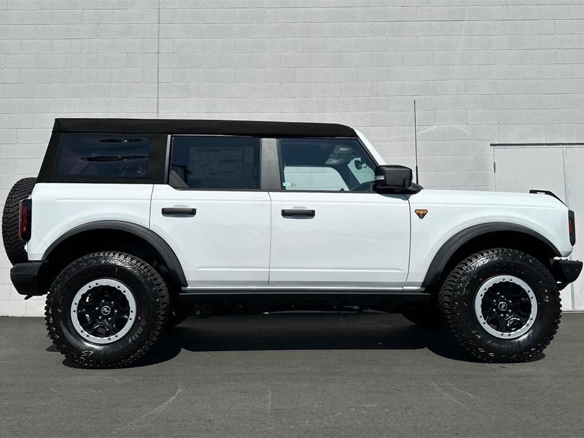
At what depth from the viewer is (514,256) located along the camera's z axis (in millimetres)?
4076

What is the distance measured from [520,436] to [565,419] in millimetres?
449

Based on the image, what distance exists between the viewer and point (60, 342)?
12.7 feet

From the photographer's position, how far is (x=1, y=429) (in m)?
2.73

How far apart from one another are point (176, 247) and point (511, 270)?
2.70m

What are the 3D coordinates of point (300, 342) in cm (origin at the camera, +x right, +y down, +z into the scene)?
(8, 123, 496)

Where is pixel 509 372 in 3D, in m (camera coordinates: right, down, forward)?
(1.66, 1.17, 3.83)

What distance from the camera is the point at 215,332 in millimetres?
5486

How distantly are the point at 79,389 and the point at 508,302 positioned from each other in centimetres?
332

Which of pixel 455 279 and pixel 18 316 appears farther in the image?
pixel 18 316

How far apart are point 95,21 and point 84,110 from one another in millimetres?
1335

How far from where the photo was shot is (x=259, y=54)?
7.31 meters

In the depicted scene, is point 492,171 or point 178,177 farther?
point 492,171

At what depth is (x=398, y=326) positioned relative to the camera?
577cm

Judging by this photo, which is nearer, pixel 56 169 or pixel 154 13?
pixel 56 169

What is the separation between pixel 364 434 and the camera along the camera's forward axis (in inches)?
104

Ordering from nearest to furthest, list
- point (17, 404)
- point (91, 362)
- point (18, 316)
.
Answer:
point (17, 404) < point (91, 362) < point (18, 316)

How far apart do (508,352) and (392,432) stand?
70.6 inches

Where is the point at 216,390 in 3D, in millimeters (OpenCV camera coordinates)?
(-517, 1170, 3409)

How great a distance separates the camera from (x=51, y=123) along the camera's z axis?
7.20m

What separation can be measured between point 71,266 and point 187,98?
395cm

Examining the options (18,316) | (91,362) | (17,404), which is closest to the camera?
(17,404)

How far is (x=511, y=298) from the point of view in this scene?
13.4 ft
